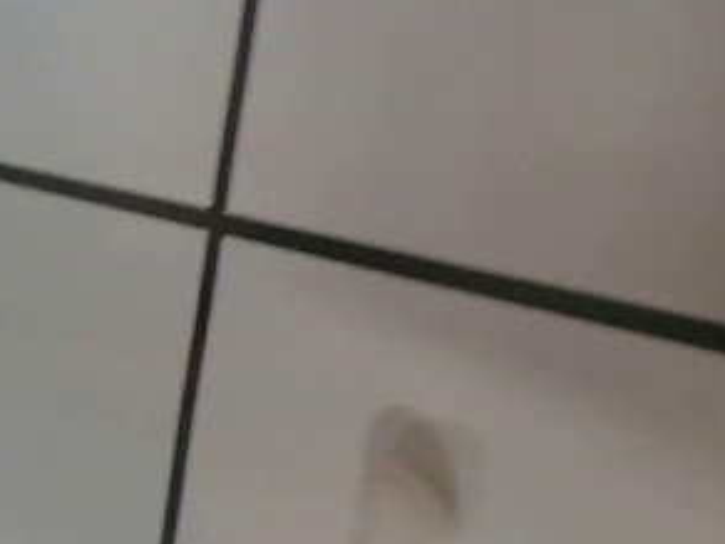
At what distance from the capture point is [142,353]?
0.601 ft

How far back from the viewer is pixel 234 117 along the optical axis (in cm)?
17.1

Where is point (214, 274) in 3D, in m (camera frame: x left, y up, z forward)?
(0.025, 0.000, 0.174)

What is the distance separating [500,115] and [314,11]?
4.0cm

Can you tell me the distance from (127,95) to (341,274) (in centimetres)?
5.9

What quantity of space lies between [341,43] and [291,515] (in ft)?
0.253

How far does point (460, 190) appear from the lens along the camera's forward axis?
14.6cm

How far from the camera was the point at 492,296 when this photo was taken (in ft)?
0.467

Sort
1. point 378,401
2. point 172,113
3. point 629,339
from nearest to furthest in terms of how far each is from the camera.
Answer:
point 629,339
point 378,401
point 172,113

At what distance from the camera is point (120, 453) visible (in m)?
0.186

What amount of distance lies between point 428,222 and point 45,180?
89mm

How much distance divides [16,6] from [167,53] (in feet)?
0.149

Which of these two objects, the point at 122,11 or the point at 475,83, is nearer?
the point at 475,83

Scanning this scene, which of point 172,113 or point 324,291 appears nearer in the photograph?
point 324,291

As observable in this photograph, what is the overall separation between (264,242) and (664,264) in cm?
6.9

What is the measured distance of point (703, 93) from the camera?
0.409ft

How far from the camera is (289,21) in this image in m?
0.165

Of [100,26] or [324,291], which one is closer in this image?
[324,291]

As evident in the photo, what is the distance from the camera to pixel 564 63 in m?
0.136

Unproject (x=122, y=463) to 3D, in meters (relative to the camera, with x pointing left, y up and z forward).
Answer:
(0.044, -0.035, 0.186)

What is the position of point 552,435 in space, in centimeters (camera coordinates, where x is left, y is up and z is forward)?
(-2.7, -2.3, 13.6)

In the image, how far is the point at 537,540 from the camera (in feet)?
0.450

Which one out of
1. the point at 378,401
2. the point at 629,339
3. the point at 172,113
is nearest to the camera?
the point at 629,339
